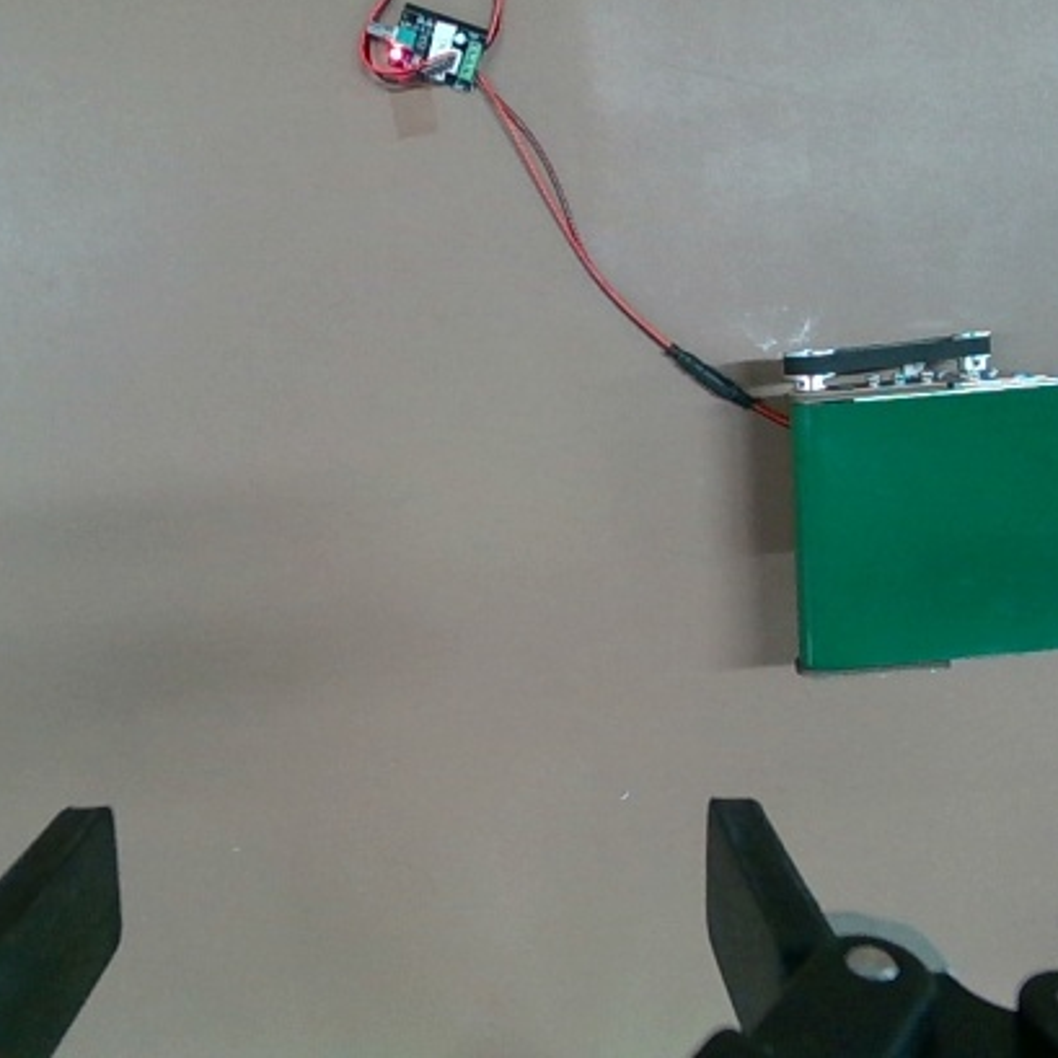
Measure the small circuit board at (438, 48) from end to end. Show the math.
Physical size ≈ 5.2 cm
Opposite edges: (390, 33), (479, 62)
Size in pixels = sqrt((479 - 390)^2 + (62 - 33)^2) = 94 px
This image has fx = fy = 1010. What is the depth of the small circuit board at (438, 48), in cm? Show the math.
Distance from the camera = focal length * physical size / size in pixels = 1010 * 5.2 / 94 = 55.9 cm
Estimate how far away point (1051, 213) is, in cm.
57.8
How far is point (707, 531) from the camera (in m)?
0.608
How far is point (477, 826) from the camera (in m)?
0.637
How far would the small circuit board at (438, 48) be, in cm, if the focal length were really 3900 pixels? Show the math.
Distance from the camera = focal length * physical size / size in pixels = 3900 * 5.2 / 94 = 215.7 cm
